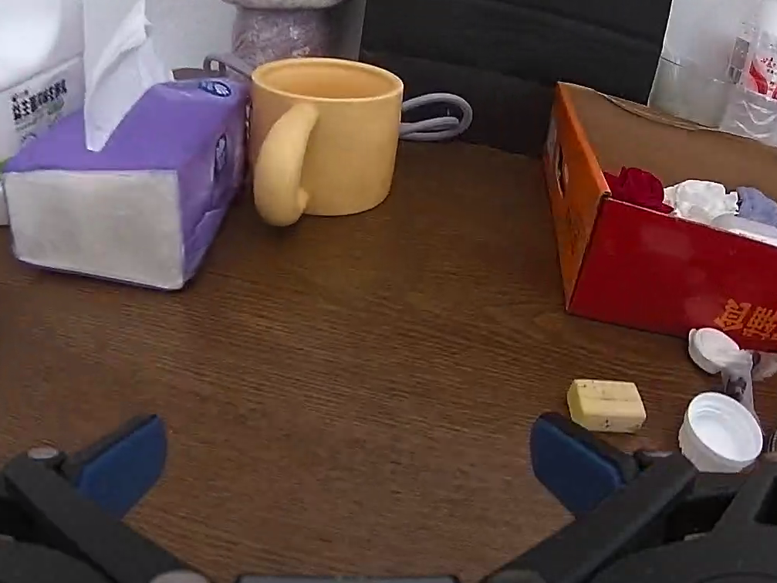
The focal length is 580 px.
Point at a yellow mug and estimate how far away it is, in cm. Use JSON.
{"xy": [325, 120], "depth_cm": 31.2}
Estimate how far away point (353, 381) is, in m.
0.239
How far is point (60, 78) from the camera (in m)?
0.309
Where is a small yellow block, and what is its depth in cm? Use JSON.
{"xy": [599, 405], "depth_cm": 22.0}
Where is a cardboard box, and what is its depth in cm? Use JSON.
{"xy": [633, 266], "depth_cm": 26.3}
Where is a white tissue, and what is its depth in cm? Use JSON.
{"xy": [128, 67], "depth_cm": 23.4}
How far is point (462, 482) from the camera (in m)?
0.201
